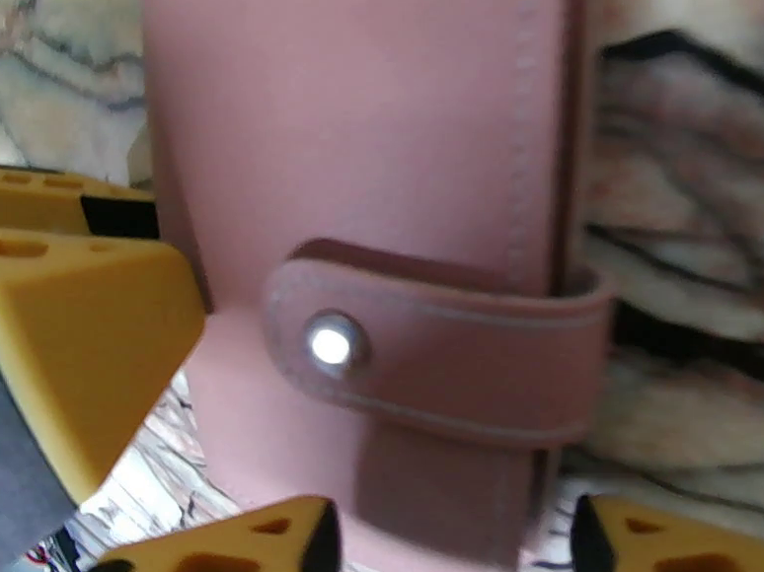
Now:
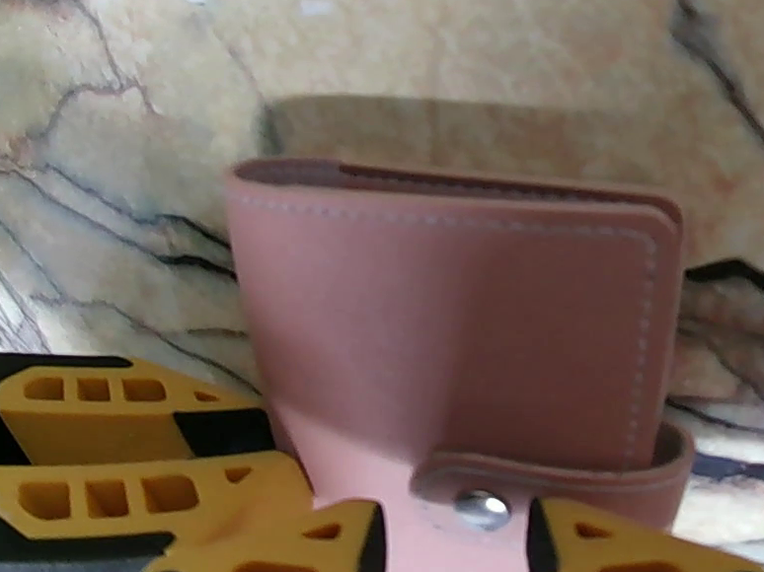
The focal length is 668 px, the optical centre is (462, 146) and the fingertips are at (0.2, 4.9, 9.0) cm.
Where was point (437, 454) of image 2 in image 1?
[307, 261]
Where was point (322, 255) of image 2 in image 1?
[208, 22]
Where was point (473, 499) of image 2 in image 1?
[324, 322]
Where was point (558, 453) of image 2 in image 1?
[430, 264]
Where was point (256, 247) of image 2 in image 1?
[161, 28]
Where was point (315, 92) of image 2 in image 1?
out of view
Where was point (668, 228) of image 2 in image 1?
out of view
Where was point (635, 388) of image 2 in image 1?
[516, 167]
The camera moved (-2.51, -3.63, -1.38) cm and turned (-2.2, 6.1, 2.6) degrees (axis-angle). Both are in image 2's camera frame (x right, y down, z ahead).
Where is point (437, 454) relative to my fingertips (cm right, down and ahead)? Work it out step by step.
Match in image 1: (307, 261)
Lens distortion: too large to triangulate
Depth: about 9.9 cm
Right of the camera: about -0.4 cm
Down from the camera: about 5.0 cm
Offset = (right, down, depth) - fingertips = (-0.4, 5.0, 9.9) - (0.2, 4.9, 9.0) = (-0.6, 0.1, 0.9) cm
If I closed now, would that point be between the fingertips? maybe
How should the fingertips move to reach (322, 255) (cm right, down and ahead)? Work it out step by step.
Match in image 1: (208, 22)
Lens distortion: small
Corrected for the turn = (208, 22) rotated by (2.2, -6.1, -2.6) degrees = (114, 3)
Disparity in y = 3 - 255 = -252 px
Pixels from centre = 3 - 146 = -143 px
Depth = (focal length * move down - pixels from centre * move ahead) / disparity = (668 * (-3.63) - (-143) * (-1.38)) / (-252) = (-2424.84 - 197.34) / (-252) = -2622.18 / (-252) = 10.4 cm
Right of the camera = (x - centre x) * depth / focal length = (322 - 462) * 10.4 / 668 = -2.2 cm
Down from the camera = (y - centre y) * depth / focal length = (255 - 146) * 10.4 / 668 = 1.7 cm
Offset = (right, down, depth) - fingertips = (-2.2, 1.7, 10.4) - (0.2, 4.9, 9.0) = (-2.4, -3.2, 1.4) cm
If I closed now, would that point be between the fingertips? no
